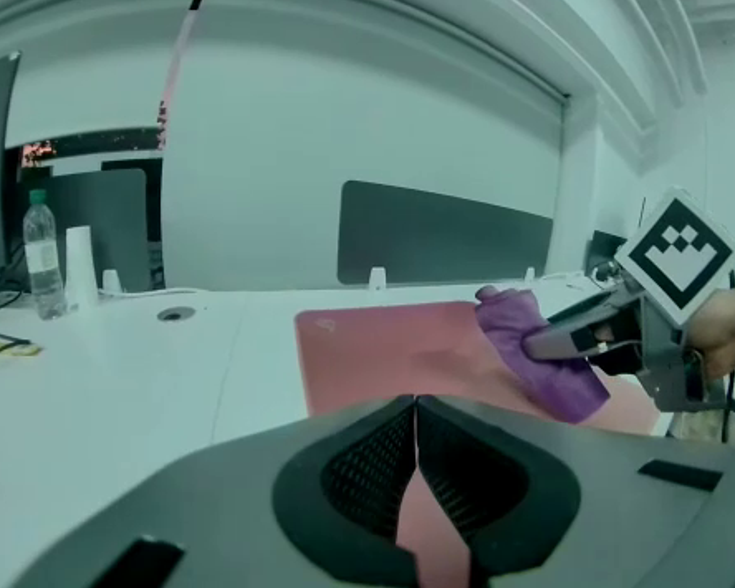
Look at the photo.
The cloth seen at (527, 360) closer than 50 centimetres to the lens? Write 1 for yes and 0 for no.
1
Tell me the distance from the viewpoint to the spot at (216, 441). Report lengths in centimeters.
18.6
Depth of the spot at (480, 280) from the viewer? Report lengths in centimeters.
71.7
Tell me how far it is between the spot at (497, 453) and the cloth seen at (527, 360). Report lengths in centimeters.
19.2
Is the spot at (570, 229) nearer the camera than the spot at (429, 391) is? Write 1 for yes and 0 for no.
0
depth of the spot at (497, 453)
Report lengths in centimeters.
6.0
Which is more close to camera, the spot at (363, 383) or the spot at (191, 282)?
spot at (363, 383)
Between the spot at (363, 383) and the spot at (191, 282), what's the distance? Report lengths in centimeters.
70.5
